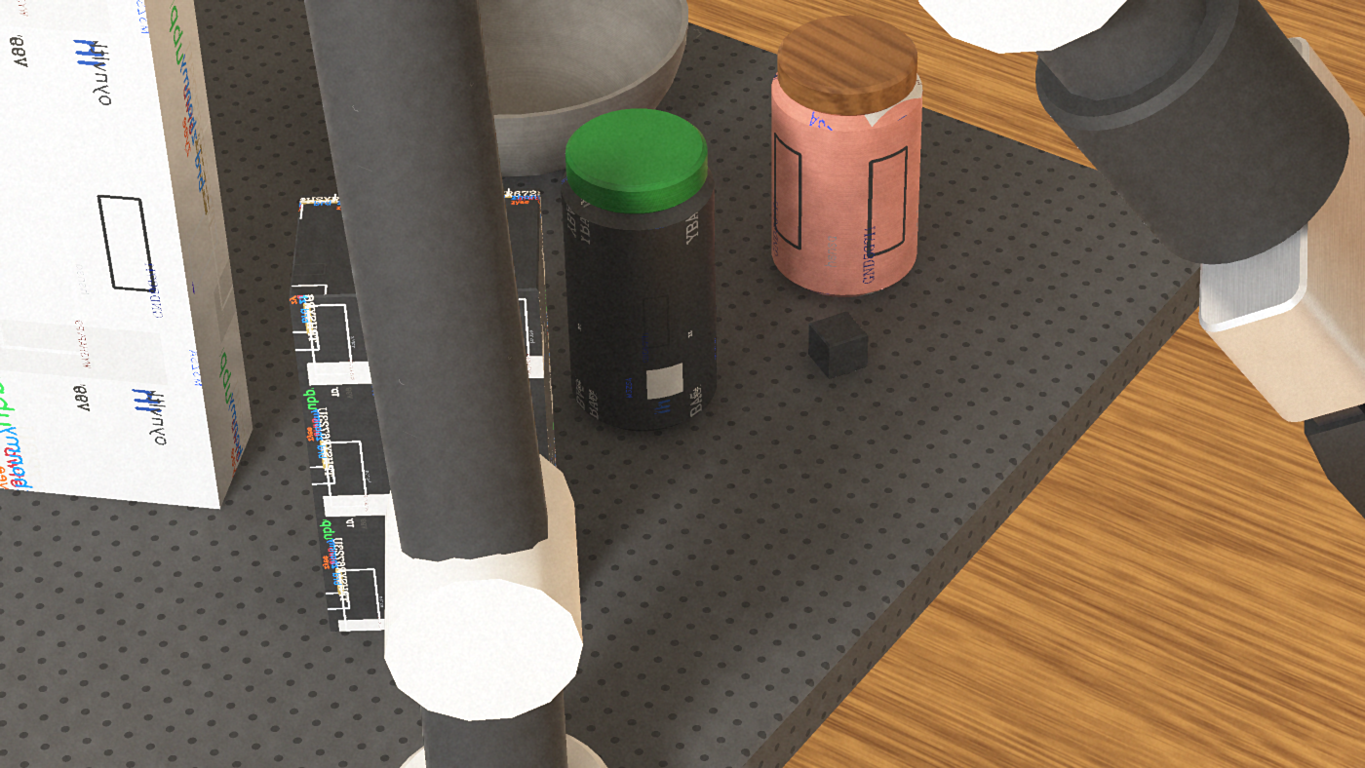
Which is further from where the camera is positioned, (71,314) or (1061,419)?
(1061,419)

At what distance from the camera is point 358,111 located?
3.146 feet

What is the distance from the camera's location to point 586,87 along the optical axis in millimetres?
1604

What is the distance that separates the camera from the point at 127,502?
1374 mm

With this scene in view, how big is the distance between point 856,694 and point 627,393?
4.014 ft

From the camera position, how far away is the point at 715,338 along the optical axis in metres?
1.397

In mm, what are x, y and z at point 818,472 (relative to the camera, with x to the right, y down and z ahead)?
(59, 39, 1380)

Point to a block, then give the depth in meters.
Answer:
[838,345], 1.418 meters

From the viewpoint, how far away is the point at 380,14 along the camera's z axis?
933mm

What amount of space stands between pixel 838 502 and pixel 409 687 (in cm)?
31.9

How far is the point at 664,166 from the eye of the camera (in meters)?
1.327

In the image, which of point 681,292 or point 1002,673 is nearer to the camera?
point 681,292

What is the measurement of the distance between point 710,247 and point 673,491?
0.354 ft

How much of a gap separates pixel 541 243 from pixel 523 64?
1.272ft

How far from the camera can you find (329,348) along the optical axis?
121.2 cm

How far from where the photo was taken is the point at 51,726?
1269 millimetres

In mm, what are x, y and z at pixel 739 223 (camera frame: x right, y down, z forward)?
(27, -77, 1522)
